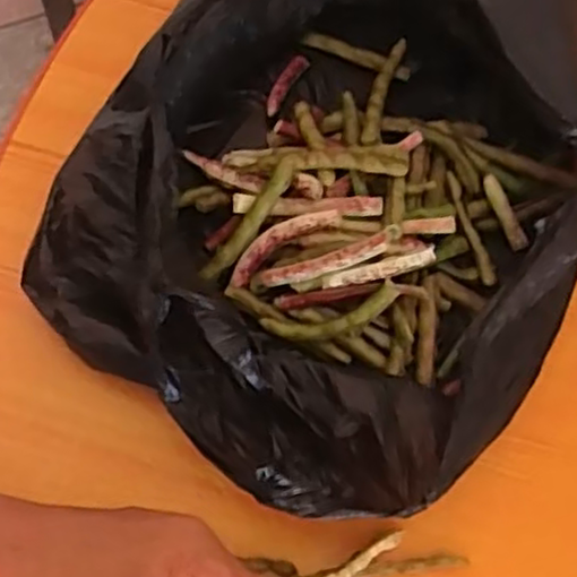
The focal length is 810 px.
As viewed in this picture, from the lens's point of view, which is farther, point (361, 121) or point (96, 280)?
point (361, 121)

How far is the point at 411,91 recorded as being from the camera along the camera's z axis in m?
0.457

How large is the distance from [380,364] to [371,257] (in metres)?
0.053

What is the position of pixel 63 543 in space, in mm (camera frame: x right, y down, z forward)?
(-67, 76, 234)

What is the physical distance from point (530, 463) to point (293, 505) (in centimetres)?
12.4

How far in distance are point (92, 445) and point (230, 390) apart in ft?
0.281

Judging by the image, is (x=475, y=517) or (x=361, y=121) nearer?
(x=475, y=517)

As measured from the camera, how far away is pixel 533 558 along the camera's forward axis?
35.8 cm

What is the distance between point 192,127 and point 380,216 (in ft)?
0.415

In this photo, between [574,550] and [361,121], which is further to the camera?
[361,121]

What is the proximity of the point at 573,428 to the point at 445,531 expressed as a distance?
7.9 centimetres

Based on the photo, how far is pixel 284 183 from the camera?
1.281ft

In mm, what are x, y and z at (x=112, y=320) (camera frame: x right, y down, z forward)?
(-81, 15, 364)

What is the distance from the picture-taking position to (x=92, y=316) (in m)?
0.365

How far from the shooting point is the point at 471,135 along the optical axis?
17.34 inches

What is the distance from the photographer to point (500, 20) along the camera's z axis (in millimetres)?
366

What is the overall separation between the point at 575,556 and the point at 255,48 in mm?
296

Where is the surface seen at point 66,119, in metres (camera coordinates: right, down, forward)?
(-0.126, -0.095, 0.451)

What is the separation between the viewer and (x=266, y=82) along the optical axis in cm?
46.2

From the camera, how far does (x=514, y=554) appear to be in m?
0.358

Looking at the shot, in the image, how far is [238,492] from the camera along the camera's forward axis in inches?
14.32
